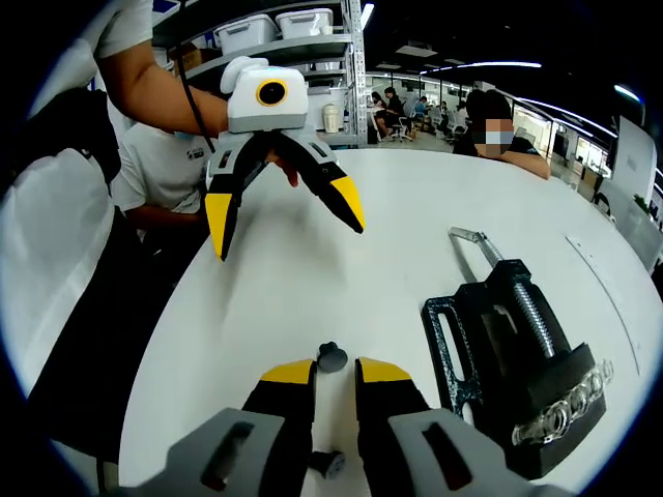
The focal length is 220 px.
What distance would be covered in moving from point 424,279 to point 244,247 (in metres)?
0.189

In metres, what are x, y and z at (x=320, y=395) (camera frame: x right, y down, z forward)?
(-0.009, 0.084, 0.112)

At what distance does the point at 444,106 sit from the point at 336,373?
220.97 inches

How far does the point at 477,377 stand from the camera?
0.102m

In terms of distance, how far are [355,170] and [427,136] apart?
15.912 feet

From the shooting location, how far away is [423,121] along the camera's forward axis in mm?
4016

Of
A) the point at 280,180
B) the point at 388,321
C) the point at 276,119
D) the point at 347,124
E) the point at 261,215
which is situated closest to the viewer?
the point at 388,321

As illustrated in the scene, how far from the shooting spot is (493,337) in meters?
0.104

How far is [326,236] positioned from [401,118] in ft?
13.738

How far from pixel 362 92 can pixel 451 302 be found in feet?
3.322

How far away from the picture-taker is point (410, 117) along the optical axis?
3422 millimetres

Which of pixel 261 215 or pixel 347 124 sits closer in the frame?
pixel 261 215

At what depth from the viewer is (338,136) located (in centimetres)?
94.2

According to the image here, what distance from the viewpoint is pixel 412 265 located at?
19.3 cm

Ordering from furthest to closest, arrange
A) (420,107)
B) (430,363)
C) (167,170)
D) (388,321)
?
(420,107)
(167,170)
(388,321)
(430,363)

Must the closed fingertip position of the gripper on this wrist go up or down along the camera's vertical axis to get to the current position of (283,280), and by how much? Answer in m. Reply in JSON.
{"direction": "up", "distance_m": 0.040}

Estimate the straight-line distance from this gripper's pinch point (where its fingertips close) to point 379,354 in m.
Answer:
0.026

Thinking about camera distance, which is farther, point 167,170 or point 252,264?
point 167,170

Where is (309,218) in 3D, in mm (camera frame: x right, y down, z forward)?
(-32, -46, 269)

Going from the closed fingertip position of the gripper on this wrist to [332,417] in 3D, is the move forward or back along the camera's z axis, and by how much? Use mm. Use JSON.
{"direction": "back", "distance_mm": 25}

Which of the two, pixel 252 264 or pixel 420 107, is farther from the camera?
pixel 420 107

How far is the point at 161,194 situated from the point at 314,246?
0.819 metres

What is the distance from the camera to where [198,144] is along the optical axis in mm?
715

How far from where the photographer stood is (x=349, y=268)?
0.197 meters

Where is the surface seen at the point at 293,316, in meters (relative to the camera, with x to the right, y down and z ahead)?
(-0.031, 0.046, 0.160)

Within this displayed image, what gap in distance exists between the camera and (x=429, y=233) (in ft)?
0.758

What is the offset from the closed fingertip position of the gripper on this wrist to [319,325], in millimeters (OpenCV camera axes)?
(-15, -11, 27)
